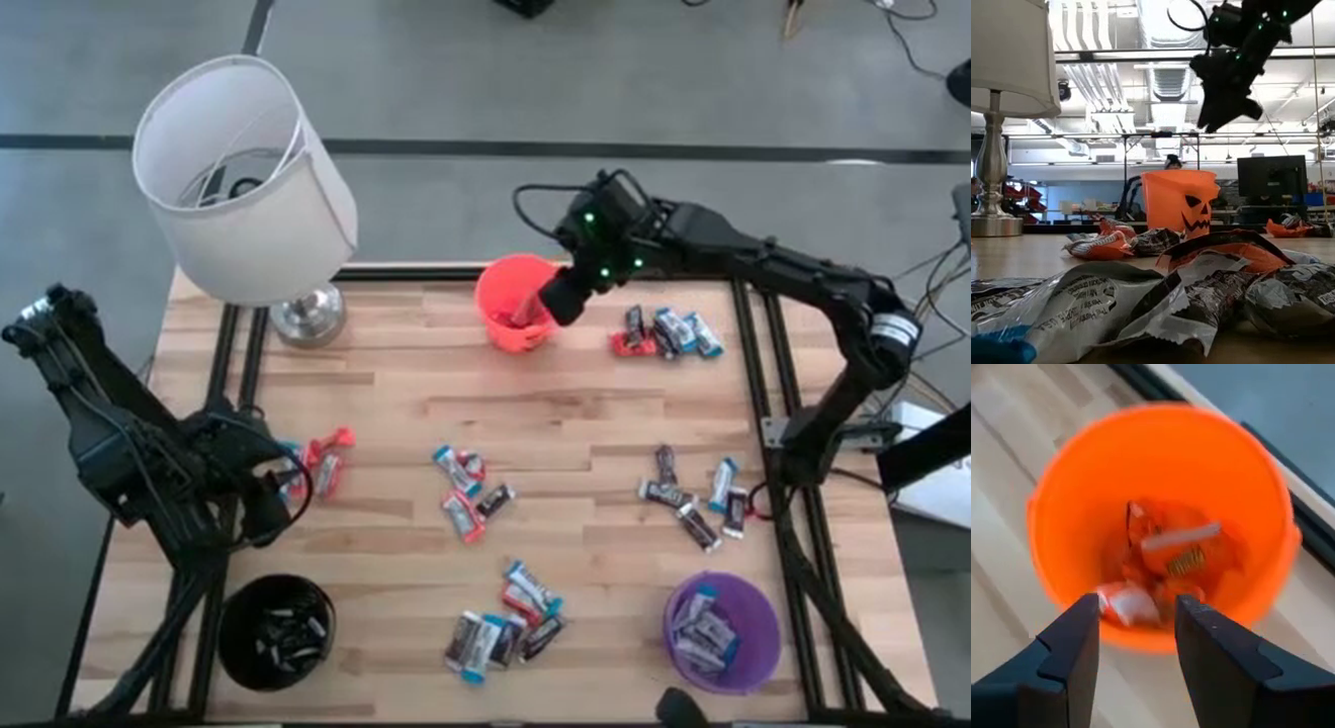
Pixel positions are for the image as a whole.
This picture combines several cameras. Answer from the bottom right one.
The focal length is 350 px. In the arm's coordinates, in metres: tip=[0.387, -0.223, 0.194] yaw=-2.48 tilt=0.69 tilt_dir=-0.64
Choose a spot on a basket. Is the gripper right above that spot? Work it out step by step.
Basket: pixel (1082, 482)
Going straight down, the gripper lands at: (1165, 634)
Offset right in the picture ≈ -0.051 m
Offset up in the picture ≈ 0.103 m
Picture right, in the arm's axes = (cos(yaw), sin(yaw)) = (cos(-2.48), sin(-2.48)) = (-0.789, -0.614)
Picture up, in the arm's axes = (-sin(yaw), cos(yaw)) = (0.614, -0.789)
Move = offset right × picture right + offset up × picture up = -0.051 × (-0.789, -0.614) + 0.103 × (0.614, -0.789) = (0.103, -0.050) m
Target = tip + move = (0.387, -0.223) + (0.103, -0.050) = (0.490, -0.273) m
Length of the move = √(0.103² + (-0.050)²) = 0.114 m
Lined up (within 0.02 m)? 0.114 ≥ 0.02, so no
